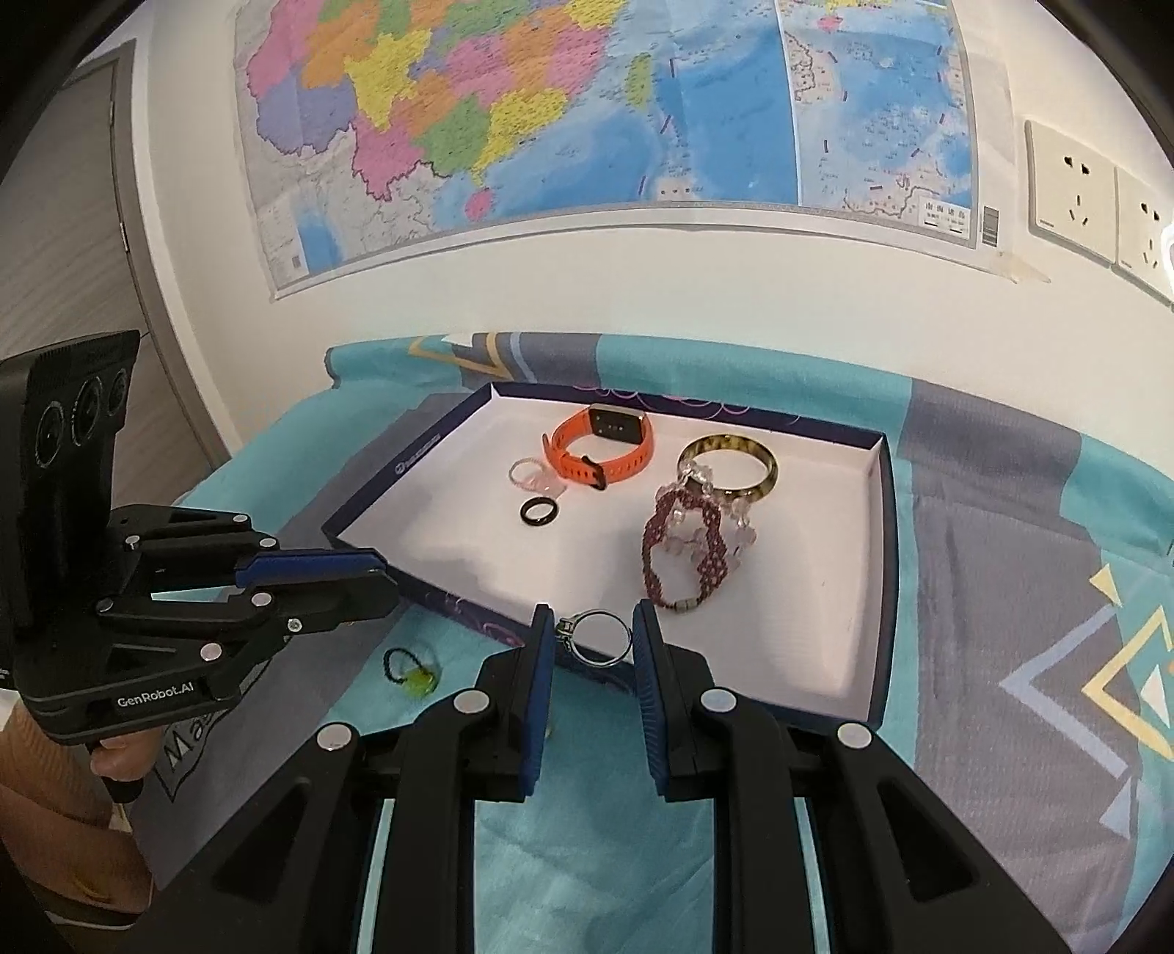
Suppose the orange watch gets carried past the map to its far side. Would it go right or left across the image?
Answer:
left
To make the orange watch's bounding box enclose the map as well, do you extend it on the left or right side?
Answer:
left
